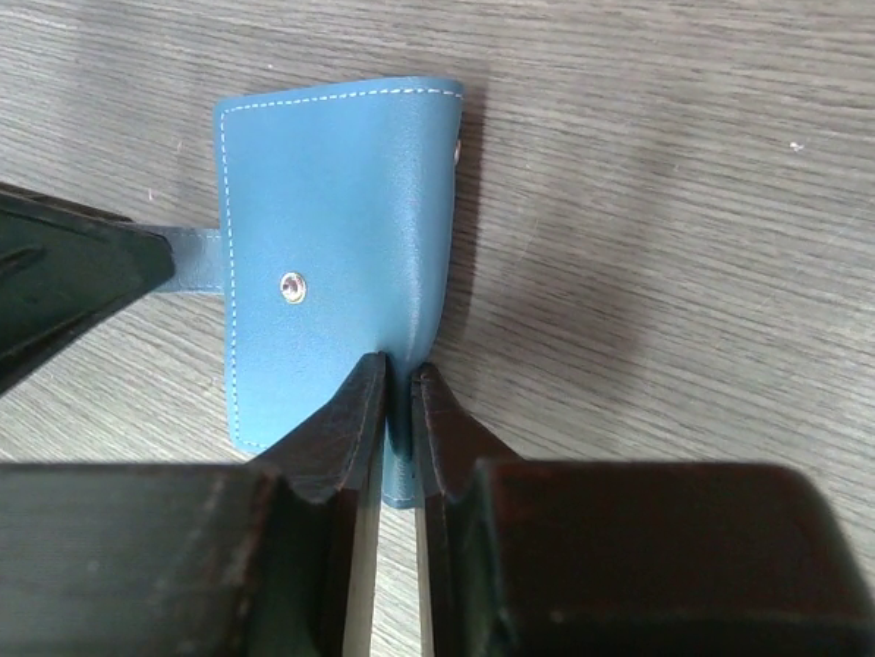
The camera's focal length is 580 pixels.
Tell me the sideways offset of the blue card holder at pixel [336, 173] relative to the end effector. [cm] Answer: 1.5 left
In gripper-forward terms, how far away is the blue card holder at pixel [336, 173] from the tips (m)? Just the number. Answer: 0.035
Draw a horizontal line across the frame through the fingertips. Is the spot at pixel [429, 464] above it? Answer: no
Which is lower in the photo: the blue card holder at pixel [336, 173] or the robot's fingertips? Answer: the robot's fingertips
